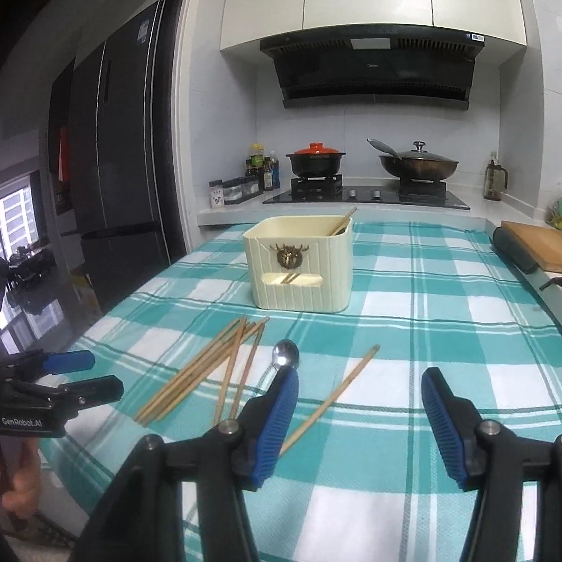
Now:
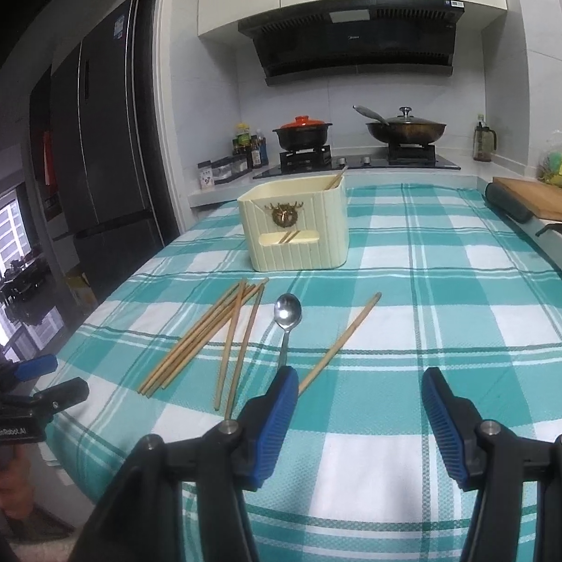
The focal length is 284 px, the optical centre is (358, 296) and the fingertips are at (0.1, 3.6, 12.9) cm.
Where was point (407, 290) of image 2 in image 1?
[406, 343]
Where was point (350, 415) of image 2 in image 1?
[339, 469]
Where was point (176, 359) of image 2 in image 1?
[173, 392]
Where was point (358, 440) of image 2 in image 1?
[344, 494]
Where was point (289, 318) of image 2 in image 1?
[286, 365]
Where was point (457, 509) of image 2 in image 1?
out of view
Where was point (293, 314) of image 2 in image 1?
[291, 361]
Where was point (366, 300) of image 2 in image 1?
[364, 351]
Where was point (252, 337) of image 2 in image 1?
[249, 380]
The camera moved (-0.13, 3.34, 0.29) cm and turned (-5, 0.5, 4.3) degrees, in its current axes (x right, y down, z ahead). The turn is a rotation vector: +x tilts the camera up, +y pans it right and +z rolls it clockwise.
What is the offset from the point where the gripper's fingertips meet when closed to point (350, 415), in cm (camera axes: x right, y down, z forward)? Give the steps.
Same point in image 1: (339, 469)
Lens distortion: too large to triangulate
Estimated depth ≈ 22.5 cm
Right of the camera ≈ -0.6 cm
Down from the camera ≈ 10.0 cm
From the fingertips = (right, down, depth) − fingertips = (-0.6, 10.0, 22.5) − (0.1, 3.6, 12.9) = (-0.7, 6.4, 9.6) cm
If I closed now, would that point be between the fingertips? no
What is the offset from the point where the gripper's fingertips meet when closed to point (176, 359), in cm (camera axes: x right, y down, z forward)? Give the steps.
Same point in image 1: (173, 392)
Lens distortion: too large to triangulate
Estimated depth ≈ 28.1 cm
Right of the camera ≈ -21.6 cm
Down from the camera ≈ 7.5 cm
From the fingertips = (right, down, depth) − fingertips = (-21.6, 7.5, 28.1) − (0.1, 3.6, 12.9) = (-21.7, 3.9, 15.2) cm
If I closed now, would that point be between the fingertips? no
